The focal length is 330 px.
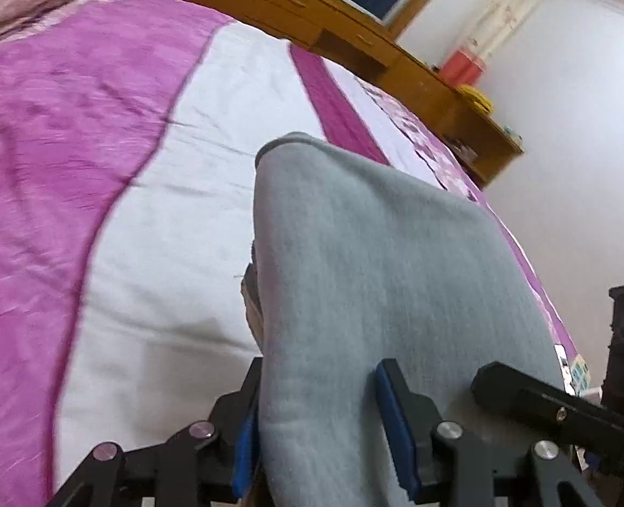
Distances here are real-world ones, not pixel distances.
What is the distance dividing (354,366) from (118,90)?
49.3 cm

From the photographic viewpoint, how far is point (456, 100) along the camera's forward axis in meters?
2.179

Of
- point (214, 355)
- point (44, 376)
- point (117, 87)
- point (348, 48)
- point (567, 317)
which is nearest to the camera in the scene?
point (44, 376)

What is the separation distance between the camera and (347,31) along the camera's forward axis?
2.001 m

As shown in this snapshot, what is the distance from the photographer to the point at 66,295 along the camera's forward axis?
0.178 metres

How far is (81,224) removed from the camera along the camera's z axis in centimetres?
22.2

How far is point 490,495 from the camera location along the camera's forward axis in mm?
49

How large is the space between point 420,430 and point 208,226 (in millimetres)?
273

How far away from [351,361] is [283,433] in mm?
34

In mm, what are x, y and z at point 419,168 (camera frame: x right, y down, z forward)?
(280, -228, 820)

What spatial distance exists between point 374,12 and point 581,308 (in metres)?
2.812

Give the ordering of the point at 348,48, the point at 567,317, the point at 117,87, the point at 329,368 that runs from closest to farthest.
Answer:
the point at 329,368
the point at 117,87
the point at 567,317
the point at 348,48

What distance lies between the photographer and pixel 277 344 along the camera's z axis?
94mm

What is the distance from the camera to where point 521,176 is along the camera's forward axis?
6.482 ft

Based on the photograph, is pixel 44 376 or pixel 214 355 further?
pixel 214 355

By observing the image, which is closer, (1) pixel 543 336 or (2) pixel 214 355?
(1) pixel 543 336

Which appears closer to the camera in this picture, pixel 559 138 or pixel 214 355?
pixel 214 355

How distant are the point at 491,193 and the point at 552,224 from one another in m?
0.574

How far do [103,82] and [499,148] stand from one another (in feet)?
8.135

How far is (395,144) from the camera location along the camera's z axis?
86.6cm

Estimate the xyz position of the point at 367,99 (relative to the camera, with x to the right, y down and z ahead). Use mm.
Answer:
(210, -602, 1174)

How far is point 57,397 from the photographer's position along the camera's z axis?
13.6cm

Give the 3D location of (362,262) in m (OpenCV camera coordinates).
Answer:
(0.019, 0.004, 0.127)
